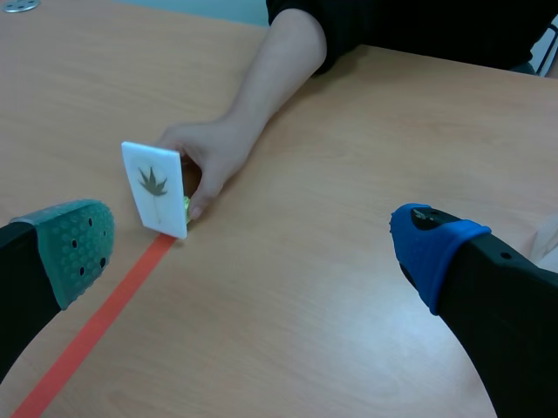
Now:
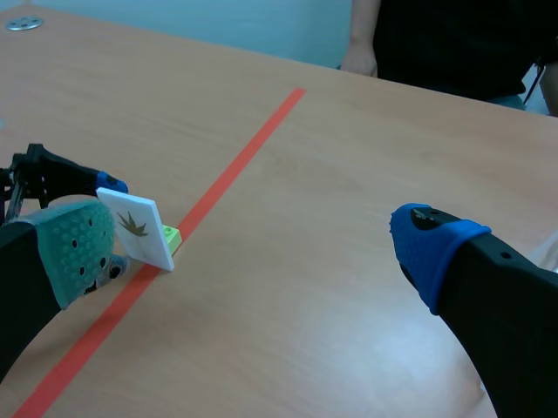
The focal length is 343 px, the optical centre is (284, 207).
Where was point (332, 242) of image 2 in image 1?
[341, 216]
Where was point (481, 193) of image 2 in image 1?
[493, 164]
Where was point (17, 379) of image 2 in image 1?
[37, 355]
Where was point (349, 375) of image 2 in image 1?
[360, 347]
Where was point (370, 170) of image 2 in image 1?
[379, 143]
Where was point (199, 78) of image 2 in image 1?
[201, 55]
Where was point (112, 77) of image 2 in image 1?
[112, 56]
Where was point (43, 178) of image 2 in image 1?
moved
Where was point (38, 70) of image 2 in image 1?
[38, 53]
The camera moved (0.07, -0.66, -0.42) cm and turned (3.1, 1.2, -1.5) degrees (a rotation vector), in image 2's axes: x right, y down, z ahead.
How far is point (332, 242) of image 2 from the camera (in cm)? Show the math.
Match in image 1: (341, 216)
Lens distortion: small
With the camera's turn undone = (341, 216) rotated by (-3.1, -1.2, 1.5) degrees = (333, 236)
Disparity in y = 236 - 242 = -6 px, too small to triangulate
Depth ≈ 37.8 cm
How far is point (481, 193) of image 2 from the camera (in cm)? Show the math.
Match in image 1: (493, 164)
Lens distortion: small
With the camera's turn undone = (493, 164) rotated by (-3.1, -1.2, 1.5) degrees = (483, 188)
Disparity in y = 188 - 193 = -5 px, too small to triangulate
Depth ≈ 43.1 cm
